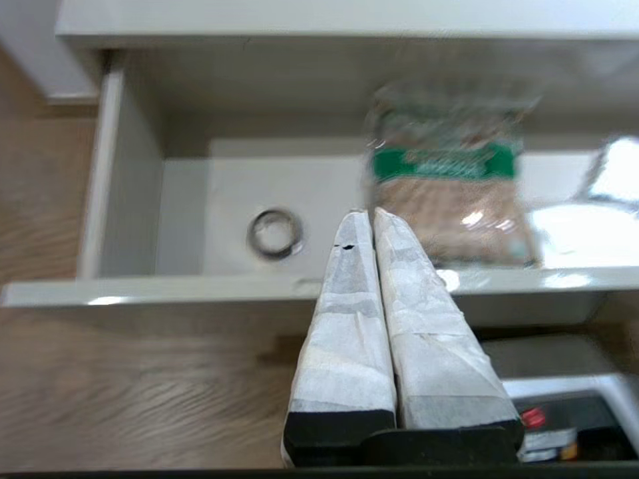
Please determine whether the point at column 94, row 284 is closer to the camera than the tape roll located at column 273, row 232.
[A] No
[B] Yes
B

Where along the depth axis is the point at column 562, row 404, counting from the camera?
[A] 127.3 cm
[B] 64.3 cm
B

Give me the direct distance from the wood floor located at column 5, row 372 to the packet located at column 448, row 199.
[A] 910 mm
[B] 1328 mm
A

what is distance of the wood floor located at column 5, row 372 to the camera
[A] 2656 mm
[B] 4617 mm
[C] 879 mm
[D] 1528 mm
C

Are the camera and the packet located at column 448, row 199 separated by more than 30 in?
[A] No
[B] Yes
A

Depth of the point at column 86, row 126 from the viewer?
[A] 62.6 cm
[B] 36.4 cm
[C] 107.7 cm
C

